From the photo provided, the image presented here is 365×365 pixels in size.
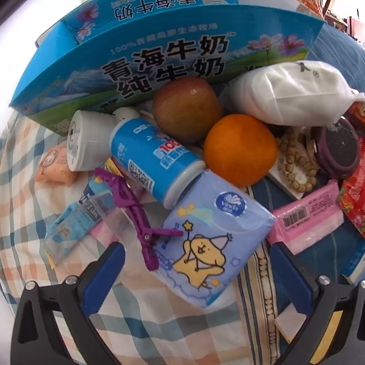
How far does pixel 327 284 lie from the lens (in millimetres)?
48

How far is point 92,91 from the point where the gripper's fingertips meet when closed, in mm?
185

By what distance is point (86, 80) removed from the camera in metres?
0.136

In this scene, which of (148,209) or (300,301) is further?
(148,209)

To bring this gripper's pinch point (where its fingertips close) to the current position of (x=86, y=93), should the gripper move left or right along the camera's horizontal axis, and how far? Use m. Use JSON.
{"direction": "left", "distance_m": 0.118}

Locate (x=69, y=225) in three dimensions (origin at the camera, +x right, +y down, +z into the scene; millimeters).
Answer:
(-144, 51, 181)

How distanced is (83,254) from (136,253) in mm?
78

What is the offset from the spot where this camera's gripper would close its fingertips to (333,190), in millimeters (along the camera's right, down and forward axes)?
(154, -34, 6)

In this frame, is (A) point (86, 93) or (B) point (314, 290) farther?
(A) point (86, 93)

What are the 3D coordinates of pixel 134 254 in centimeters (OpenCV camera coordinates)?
(-5.2, 7.6, 16.9)

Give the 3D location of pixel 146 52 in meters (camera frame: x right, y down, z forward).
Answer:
(-0.036, -0.122, 0.127)

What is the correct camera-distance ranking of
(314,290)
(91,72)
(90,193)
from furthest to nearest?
(90,193) → (91,72) → (314,290)

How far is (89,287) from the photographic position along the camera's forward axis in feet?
0.206

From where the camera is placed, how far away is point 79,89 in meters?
0.145

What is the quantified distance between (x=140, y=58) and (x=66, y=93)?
90mm

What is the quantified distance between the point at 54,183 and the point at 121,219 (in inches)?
5.44

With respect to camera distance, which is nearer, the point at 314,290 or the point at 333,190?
the point at 314,290

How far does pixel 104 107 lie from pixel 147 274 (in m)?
0.208

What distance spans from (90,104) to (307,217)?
0.278 meters

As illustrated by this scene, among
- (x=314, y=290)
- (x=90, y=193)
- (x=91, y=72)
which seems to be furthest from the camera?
(x=90, y=193)

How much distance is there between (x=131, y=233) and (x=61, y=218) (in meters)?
0.105

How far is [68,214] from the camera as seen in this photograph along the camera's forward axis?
18.1 centimetres

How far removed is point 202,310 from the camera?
145mm

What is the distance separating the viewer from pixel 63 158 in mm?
201

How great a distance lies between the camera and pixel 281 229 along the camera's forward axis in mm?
141

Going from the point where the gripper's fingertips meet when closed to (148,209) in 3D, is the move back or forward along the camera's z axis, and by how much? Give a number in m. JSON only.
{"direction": "forward", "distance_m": 0.053}

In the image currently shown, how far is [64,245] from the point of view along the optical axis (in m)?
0.181
